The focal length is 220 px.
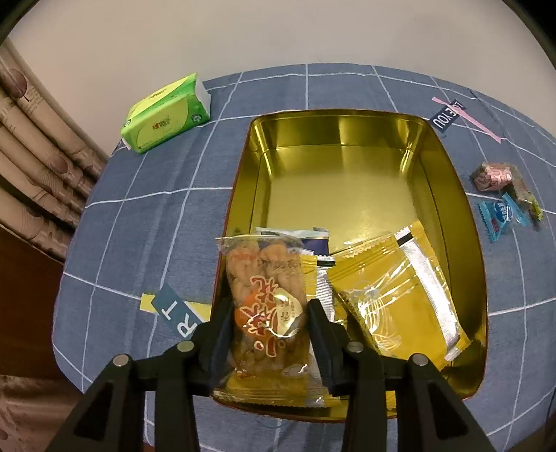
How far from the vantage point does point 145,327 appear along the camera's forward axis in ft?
0.55

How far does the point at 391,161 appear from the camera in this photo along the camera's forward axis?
0.20 metres

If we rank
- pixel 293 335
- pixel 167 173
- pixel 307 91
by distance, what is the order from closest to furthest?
pixel 293 335 < pixel 167 173 < pixel 307 91

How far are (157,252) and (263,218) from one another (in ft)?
0.38

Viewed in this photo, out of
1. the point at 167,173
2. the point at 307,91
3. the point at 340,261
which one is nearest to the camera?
the point at 340,261

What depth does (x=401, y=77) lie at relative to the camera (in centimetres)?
28.6

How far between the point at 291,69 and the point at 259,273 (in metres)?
0.39

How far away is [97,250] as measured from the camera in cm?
22.9

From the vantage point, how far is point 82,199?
55.1cm

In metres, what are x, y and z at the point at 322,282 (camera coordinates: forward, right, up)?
(0.132, 0.028, -0.034)

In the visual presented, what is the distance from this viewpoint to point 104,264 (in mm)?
215

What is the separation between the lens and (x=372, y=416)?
40mm

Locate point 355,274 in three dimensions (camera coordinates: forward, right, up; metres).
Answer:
(0.125, 0.046, -0.028)

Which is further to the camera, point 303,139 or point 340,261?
point 303,139

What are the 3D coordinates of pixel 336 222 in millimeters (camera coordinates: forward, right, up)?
(183, 49, 4)

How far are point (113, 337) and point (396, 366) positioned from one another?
0.832 ft

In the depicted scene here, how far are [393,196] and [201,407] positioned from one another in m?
0.25

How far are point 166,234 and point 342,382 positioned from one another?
21.0 centimetres

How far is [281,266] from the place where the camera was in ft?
0.37

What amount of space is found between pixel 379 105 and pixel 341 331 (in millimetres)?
293

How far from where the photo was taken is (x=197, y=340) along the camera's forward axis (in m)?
0.08

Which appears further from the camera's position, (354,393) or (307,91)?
(307,91)

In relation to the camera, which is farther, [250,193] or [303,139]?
[303,139]
